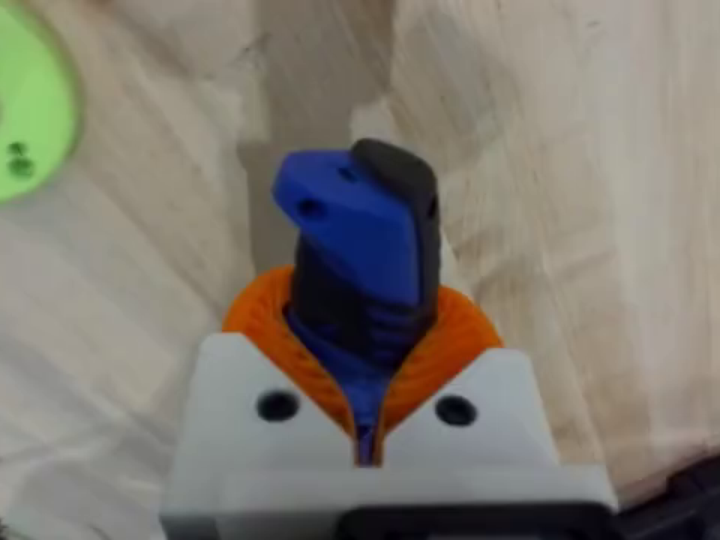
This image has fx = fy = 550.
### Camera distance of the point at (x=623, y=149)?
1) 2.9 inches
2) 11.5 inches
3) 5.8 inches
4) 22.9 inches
2

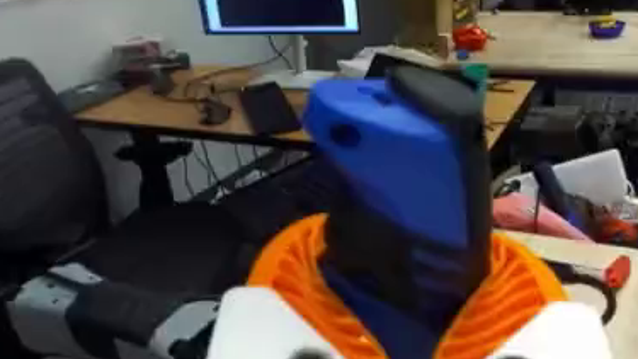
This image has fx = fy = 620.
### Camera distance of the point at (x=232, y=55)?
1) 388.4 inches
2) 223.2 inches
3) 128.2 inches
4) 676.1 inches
3

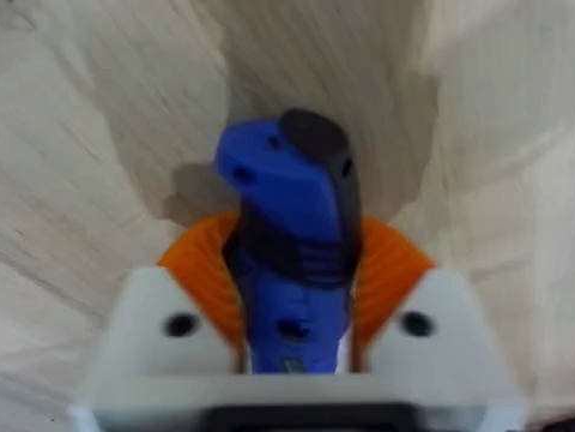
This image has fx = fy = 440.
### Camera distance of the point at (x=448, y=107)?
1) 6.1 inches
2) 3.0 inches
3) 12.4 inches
1

